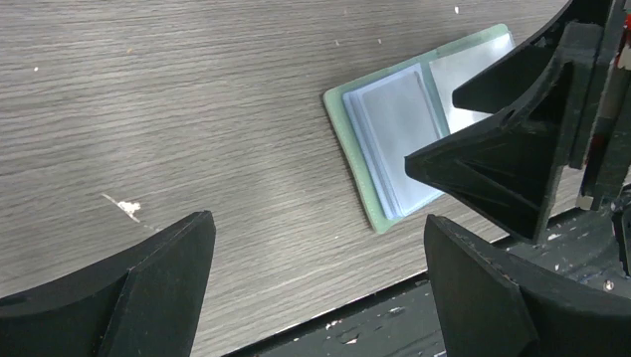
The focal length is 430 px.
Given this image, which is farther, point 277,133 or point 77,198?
point 277,133

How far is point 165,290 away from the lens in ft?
0.353

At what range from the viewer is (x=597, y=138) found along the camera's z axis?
17.8cm

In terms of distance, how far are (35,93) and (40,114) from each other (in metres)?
0.011

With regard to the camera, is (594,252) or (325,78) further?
(594,252)

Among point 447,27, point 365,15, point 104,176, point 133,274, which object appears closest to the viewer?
point 133,274

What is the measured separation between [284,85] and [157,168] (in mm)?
92

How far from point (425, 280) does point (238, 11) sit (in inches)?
9.09

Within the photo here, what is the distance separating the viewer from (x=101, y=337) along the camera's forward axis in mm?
77

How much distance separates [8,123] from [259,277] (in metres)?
0.156

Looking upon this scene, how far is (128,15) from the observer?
0.234 meters

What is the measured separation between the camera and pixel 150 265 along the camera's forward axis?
0.324 feet

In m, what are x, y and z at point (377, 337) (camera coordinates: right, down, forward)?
(0.044, 0.113, 0.304)

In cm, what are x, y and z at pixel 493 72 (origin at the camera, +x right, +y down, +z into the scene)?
(10.8, -6.5, 25.6)

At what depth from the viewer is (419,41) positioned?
1.040 feet

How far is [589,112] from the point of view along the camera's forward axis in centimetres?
14.6

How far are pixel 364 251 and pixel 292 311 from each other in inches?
2.53

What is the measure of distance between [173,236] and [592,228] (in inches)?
16.66

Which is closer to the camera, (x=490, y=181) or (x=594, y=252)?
(x=490, y=181)

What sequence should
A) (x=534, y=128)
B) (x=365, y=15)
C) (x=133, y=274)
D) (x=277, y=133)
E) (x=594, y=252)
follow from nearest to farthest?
(x=133, y=274) → (x=534, y=128) → (x=277, y=133) → (x=365, y=15) → (x=594, y=252)

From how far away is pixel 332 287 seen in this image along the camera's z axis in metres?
0.289

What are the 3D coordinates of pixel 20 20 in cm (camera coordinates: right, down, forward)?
(-14.6, -7.9, 21.3)

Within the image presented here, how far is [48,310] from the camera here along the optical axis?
0.067m
